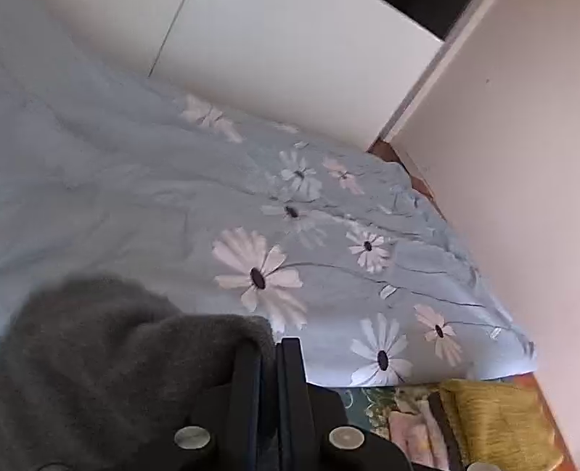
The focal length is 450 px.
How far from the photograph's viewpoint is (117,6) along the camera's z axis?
131.1 centimetres

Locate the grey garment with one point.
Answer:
(102, 374)

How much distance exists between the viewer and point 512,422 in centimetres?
65.9

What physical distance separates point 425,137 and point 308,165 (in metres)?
1.727

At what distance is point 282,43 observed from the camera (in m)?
1.577

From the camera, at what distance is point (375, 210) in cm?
134.0

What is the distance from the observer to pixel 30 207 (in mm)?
640

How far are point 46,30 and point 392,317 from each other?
112.5cm

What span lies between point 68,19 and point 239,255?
1112 mm

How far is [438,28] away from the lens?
1651 millimetres

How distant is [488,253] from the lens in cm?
242.4

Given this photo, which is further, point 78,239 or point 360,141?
point 360,141

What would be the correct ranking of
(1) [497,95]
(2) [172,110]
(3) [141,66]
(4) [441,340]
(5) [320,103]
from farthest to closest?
(1) [497,95], (5) [320,103], (3) [141,66], (2) [172,110], (4) [441,340]

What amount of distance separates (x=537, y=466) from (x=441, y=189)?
2.285 metres

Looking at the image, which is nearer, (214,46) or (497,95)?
(214,46)

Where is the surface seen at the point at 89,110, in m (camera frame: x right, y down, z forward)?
(-0.468, -0.294, 0.940)

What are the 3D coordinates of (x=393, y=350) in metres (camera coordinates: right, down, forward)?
(0.212, 0.234, 0.868)

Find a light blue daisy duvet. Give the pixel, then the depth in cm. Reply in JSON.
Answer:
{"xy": [22, 186], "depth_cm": 64.7}

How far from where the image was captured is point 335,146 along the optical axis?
163.2 centimetres
